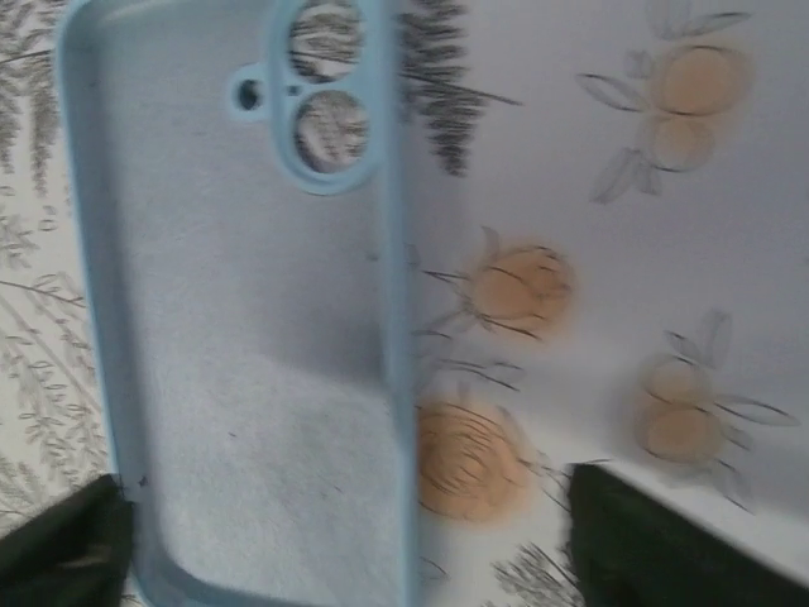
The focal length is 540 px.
[request] What's the offset between my fingertips and the pale blue case at (247, 277), per axis of my own frame?
[a] left 2 cm, down 2 cm and forward 4 cm [b] right 2 cm, up 2 cm and forward 4 cm [c] right 2 cm, down 2 cm and forward 4 cm [d] left 2 cm, up 2 cm and forward 4 cm
[reply] d
